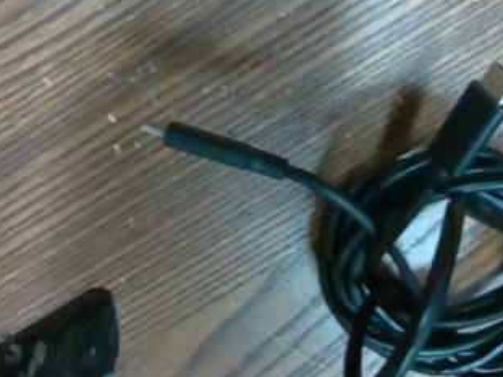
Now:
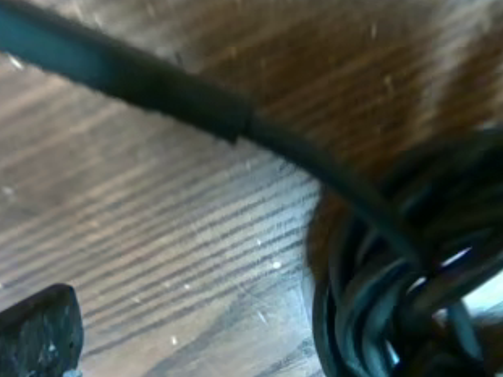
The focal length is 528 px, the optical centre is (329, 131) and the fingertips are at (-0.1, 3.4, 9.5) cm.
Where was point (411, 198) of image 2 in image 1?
[366, 201]
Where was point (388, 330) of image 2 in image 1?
[362, 275]
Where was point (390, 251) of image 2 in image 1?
[358, 229]
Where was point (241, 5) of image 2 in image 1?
[265, 102]
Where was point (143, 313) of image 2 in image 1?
[212, 289]
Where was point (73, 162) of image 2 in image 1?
[170, 199]
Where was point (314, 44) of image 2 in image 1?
[307, 119]
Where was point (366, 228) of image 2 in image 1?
[344, 221]
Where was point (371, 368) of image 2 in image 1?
[354, 298]
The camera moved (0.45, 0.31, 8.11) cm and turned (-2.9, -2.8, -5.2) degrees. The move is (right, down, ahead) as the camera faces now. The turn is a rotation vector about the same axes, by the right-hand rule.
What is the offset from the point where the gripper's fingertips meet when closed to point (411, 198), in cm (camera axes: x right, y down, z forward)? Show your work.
In image 1: (366, 201)
Lens distortion: small
Without the rotation = (366, 201) rotated by (2.9, 2.8, 5.2) degrees = (386, 178)
Parallax in x = 386 - 411 = -25 px
Pixels from centre = 386 - 329 = 57 px
Depth = (focal length * move right - pixels from centre * move ahead) / parallax = (528 * 0.45 - 57 * 8.11) / (-25) = (237.6 - 462.27) / (-25) = -224.67 / (-25) = 9.0 cm
Right of the camera = (x - centre x) * depth / focal length = (411 - 329) * 9.0 / 528 = 1.4 cm
Down from the camera = (y - centre y) * depth / focal length = (198 - 131) * 9.0 / 528 = 1.1 cm
From the fingertips = (right, down, depth) - fingertips = (1.4, 1.1, 9.0) - (-0.1, 3.4, 9.5) = (1.5, -2.3, -0.5) cm
Between the fingers? no
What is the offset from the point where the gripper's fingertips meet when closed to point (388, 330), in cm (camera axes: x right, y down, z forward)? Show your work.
In image 1: (362, 275)
Lens distortion: small
Without the rotation = (362, 275) rotated by (2.9, 2.8, 5.2) degrees = (376, 251)
Parallax in y = 251 - 330 = -79 px
Pixels from centre = 251 - 131 = 120 px
Depth = (focal length * move down - pixels from centre * move ahead) / parallax = (528 * 0.31 - 120 * 8.11) / (-79) = (163.68 - 973.2) / (-79) = -809.52 / (-79) = 10.2 cm
Right of the camera = (x - centre x) * depth / focal length = (388 - 329) * 10.2 / 528 = 1.1 cm
Down from the camera = (y - centre y) * depth / focal length = (330 - 131) * 10.2 / 528 = 3.8 cm
From the fingertips = (right, down, depth) - fingertips = (1.1, 3.8, 10.2) - (-0.1, 3.4, 9.5) = (1.2, 0.4, 0.7) cm
Between the fingers? yes
